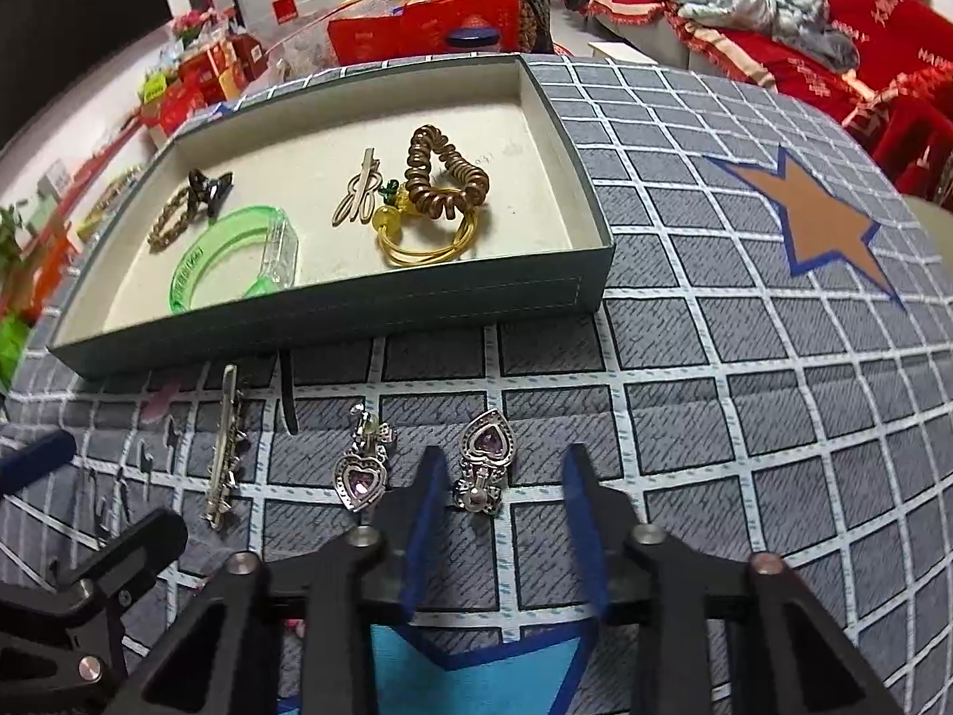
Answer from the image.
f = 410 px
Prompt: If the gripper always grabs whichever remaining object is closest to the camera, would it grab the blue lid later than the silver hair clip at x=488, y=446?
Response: yes

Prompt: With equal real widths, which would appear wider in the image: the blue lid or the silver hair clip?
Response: the silver hair clip

